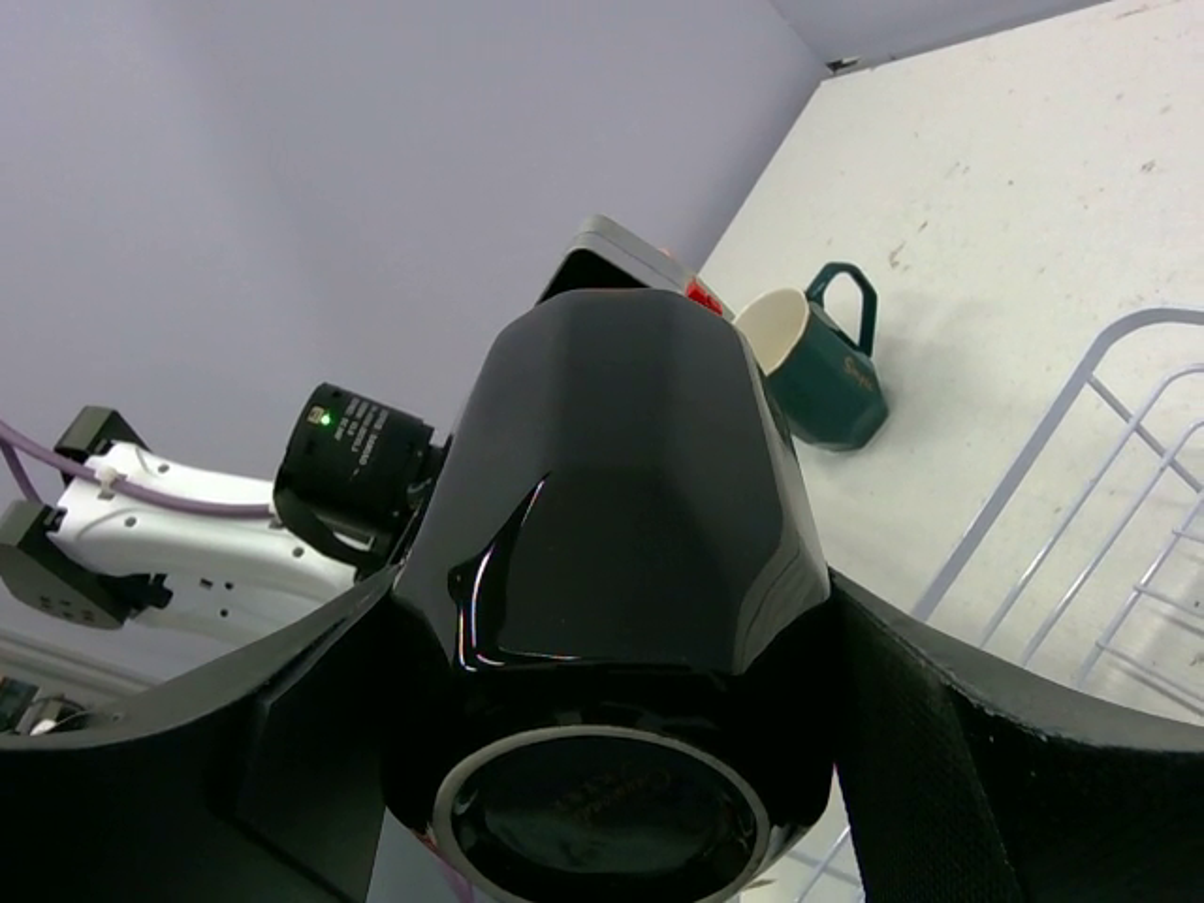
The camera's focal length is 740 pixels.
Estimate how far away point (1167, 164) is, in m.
0.451
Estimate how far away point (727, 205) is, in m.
0.911
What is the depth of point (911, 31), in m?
0.759
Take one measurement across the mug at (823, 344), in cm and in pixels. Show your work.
True size ≈ 11.9 cm
Endpoints: (795, 289), (870, 436)
Size in the image = √((870 - 795)² + (436 - 289)²) = 165 px
